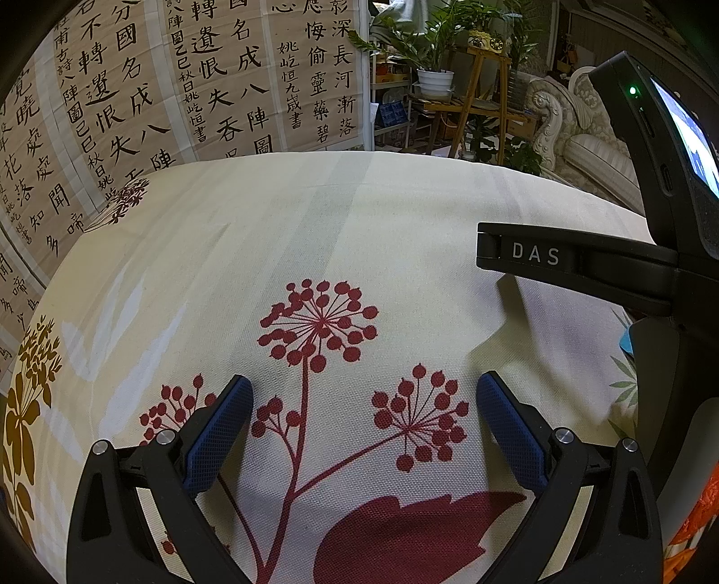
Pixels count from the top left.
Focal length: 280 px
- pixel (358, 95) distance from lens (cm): 76
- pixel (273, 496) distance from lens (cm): 8
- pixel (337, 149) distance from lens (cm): 89
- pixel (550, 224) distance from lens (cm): 18
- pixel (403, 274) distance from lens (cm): 15
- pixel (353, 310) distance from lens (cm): 13
